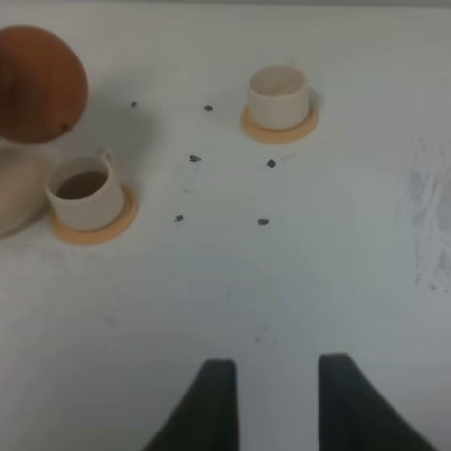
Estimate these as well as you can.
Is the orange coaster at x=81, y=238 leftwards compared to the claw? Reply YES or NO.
YES.

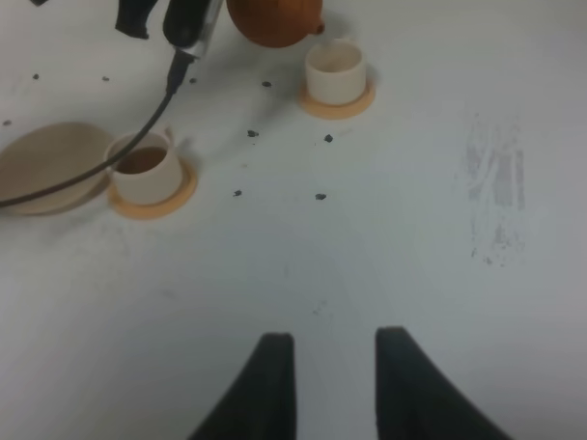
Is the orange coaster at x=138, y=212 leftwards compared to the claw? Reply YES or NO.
YES.

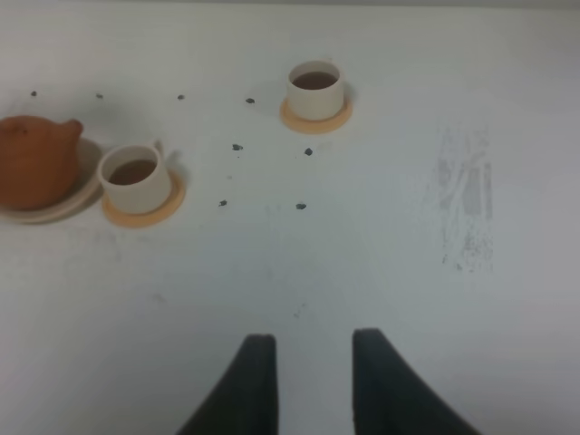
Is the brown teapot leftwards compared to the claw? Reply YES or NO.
YES.

